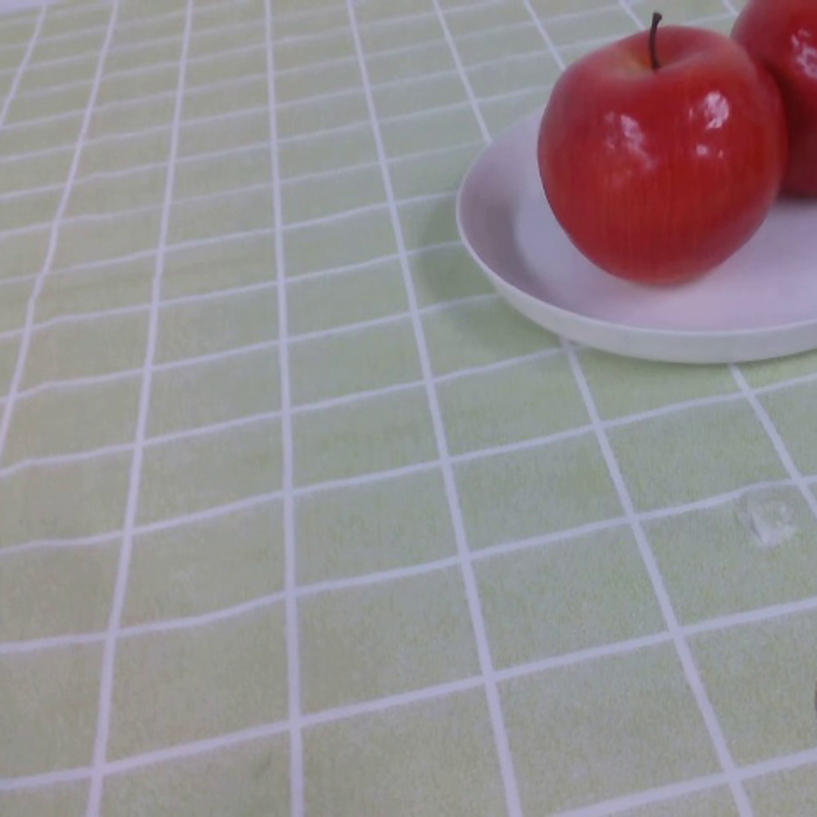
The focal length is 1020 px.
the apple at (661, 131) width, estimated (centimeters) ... 7.8
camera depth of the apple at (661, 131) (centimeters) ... 30.2
